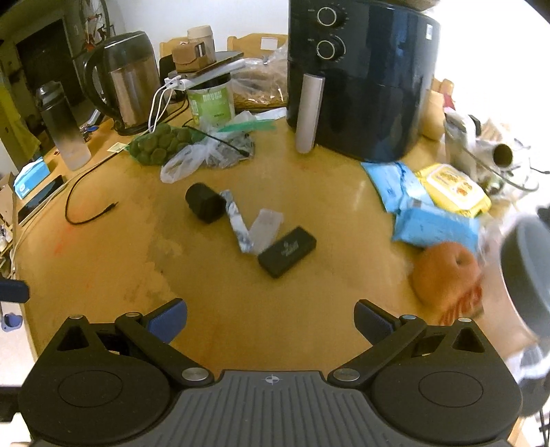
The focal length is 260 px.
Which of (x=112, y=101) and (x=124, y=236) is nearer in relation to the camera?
(x=124, y=236)

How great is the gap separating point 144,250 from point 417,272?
34.6 centimetres

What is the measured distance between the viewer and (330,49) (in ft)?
0.94

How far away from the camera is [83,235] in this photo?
34.5 centimetres

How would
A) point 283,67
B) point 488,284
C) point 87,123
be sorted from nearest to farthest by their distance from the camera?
point 488,284
point 283,67
point 87,123

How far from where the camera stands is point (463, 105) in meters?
0.42

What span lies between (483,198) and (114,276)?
0.55m

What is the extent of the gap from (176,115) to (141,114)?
9.6 centimetres

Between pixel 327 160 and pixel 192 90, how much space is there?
0.30 metres

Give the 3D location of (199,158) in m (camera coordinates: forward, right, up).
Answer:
(0.413, -0.125, 0.139)

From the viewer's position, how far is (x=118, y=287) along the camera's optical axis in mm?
287

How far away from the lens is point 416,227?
29.4cm

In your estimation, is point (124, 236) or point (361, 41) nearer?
point (361, 41)

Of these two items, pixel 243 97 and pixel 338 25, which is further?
pixel 243 97

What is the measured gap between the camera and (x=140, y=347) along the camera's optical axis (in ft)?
0.20

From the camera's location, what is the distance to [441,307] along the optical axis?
0.23 m

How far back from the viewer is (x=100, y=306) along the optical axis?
0.27m

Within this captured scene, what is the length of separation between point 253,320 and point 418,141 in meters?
0.50

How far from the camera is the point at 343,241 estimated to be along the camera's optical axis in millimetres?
319

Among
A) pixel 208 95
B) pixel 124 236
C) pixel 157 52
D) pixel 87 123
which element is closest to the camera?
pixel 124 236

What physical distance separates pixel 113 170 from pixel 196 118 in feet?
0.68

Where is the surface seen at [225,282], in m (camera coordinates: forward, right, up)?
(0.291, -0.054, -0.048)

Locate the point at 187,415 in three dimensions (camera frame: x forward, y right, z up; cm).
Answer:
(3.9, -1.6, -3.3)
